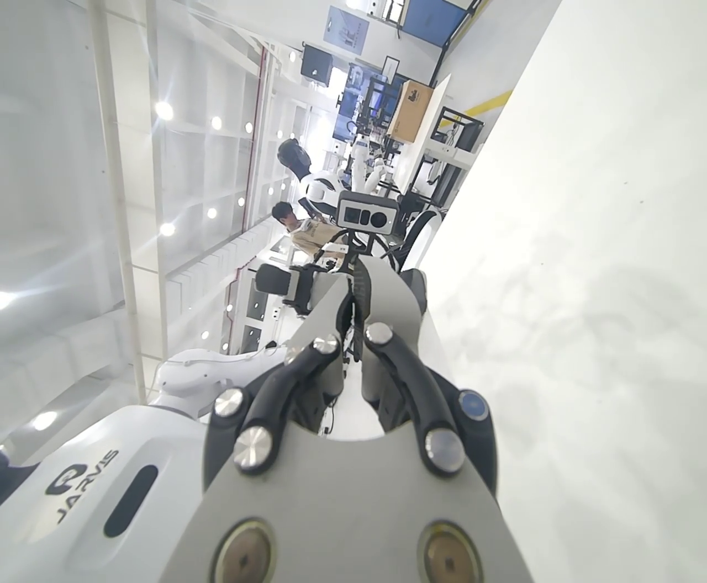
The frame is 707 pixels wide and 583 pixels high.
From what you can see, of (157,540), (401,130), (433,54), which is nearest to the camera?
(157,540)

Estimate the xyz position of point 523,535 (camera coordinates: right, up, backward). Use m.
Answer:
(0.136, -0.214, -0.205)

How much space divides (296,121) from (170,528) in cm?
660.7

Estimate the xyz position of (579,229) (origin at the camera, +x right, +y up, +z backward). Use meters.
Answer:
(0.218, 0.048, -0.248)

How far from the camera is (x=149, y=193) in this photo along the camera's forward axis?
3214 mm

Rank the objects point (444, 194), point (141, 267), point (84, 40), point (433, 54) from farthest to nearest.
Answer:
point (433, 54) > point (141, 267) > point (84, 40) > point (444, 194)

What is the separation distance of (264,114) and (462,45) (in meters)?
3.884

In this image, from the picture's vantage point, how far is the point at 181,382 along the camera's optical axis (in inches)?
18.82

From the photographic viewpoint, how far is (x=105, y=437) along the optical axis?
0.336 metres

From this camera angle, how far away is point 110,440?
1.085ft

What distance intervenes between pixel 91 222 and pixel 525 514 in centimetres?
470.9

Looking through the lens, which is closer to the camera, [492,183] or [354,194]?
[354,194]

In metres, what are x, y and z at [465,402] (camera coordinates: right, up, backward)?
(0.031, -0.036, -0.071)

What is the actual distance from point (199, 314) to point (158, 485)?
5879 millimetres

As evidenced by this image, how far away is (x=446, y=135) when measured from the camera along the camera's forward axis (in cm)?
247.2

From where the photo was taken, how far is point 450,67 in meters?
3.519

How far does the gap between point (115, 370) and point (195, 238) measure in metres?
2.622

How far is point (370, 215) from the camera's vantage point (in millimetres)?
272

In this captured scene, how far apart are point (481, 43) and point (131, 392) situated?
7219 mm

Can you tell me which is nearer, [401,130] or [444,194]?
[401,130]

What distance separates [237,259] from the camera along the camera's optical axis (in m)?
5.621

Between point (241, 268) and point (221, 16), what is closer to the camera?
point (221, 16)

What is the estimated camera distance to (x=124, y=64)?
2.607 metres
